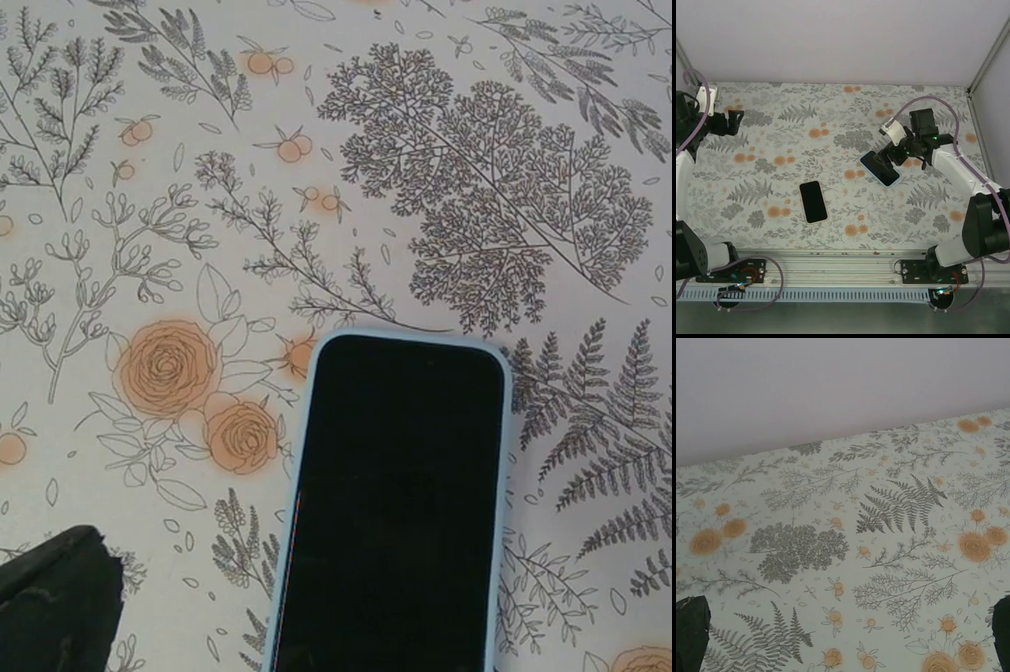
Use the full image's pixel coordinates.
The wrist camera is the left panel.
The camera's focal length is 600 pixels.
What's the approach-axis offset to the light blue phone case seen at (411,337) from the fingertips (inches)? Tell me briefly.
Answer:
5.3in.
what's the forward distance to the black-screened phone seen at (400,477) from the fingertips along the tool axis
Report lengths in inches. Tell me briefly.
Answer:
4.0in.
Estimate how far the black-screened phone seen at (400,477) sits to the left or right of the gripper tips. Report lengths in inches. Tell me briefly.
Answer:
Should be 0.1in left.
